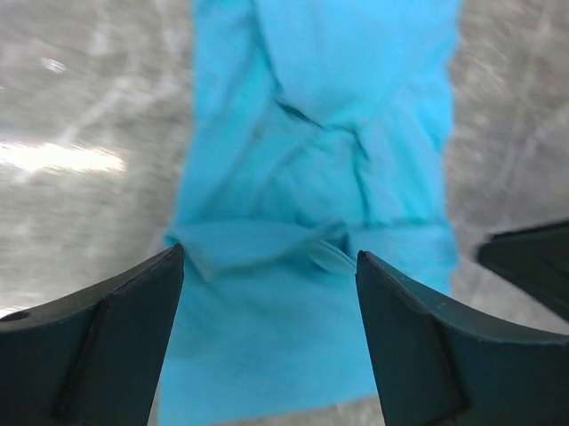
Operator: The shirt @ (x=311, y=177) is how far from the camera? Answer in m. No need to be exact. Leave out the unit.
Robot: 0.25
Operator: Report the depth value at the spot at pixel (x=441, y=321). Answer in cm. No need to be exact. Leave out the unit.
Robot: 7
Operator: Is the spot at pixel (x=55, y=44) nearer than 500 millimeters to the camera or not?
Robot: Yes
